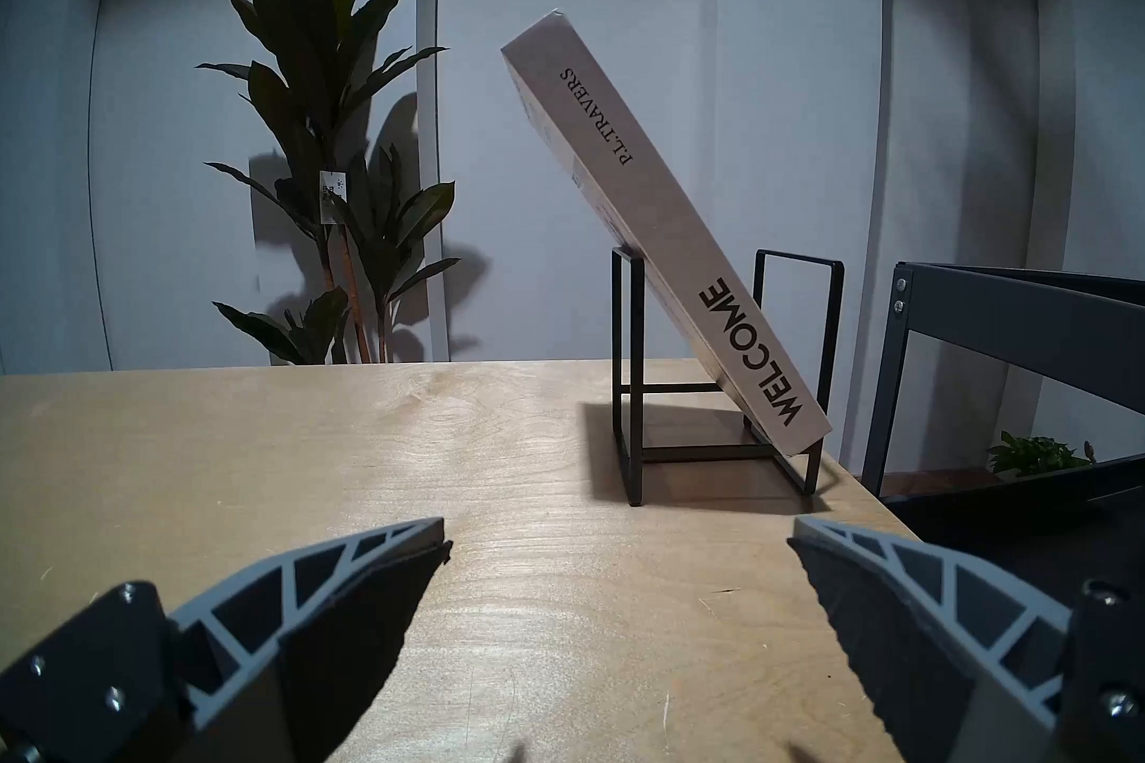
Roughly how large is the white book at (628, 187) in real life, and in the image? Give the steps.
Physical span: about 24.0 cm
Edges: (523, 33), (807, 447)
Span in pixels = sqrt((807 - 523)^2 + (447 - 33)^2) = 502 px
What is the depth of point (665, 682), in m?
0.180
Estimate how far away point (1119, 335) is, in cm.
25.7
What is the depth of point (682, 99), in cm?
151.5
